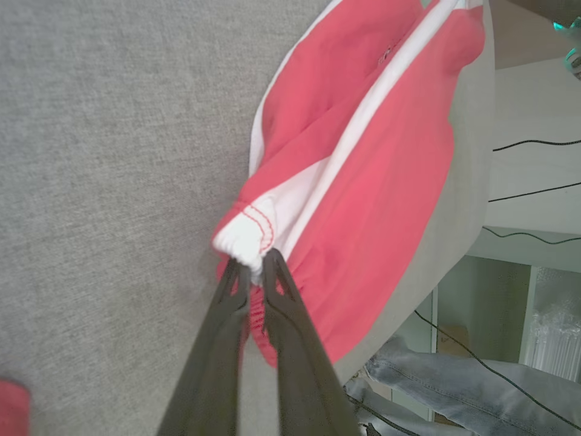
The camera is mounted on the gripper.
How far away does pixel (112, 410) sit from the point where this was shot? 5.0 inches.
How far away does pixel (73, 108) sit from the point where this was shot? 4.2 inches.
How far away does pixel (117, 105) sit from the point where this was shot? 4.6 inches.
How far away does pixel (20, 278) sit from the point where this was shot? 3.8 inches.
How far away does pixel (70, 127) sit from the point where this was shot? 4.2 inches.
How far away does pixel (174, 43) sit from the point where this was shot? 5.2 inches.
